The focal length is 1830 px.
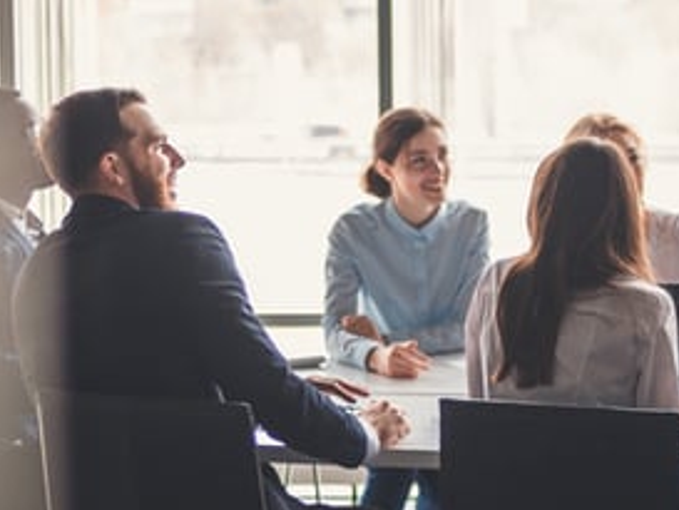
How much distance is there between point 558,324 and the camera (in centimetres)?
304

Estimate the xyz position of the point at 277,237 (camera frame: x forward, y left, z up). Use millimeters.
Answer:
(6113, 210, 59)

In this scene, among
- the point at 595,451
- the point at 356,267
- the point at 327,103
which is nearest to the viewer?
the point at 595,451

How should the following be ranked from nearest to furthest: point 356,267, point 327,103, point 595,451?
point 595,451 < point 356,267 < point 327,103

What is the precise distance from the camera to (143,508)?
2.94 m

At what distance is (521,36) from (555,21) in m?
0.12

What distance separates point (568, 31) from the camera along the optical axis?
5.96m

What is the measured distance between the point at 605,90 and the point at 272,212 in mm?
1167

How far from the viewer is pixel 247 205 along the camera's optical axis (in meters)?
6.15

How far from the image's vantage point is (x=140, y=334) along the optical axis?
295cm

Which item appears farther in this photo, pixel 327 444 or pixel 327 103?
pixel 327 103

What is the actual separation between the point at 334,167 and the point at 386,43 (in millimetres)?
447

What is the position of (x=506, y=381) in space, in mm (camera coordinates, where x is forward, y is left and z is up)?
(3128, -281, -214)

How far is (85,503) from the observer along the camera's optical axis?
2964 millimetres

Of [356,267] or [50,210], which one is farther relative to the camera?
[50,210]

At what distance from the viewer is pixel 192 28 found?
20.1 feet

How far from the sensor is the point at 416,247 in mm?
4375

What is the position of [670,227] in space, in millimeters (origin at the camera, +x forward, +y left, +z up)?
(4377, -780, 66)

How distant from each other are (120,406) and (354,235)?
1570 millimetres

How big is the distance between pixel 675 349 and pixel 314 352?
3.06 m

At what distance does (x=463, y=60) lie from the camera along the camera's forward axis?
6.01 meters

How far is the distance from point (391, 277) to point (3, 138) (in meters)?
1.08

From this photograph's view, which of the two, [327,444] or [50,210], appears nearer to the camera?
[327,444]
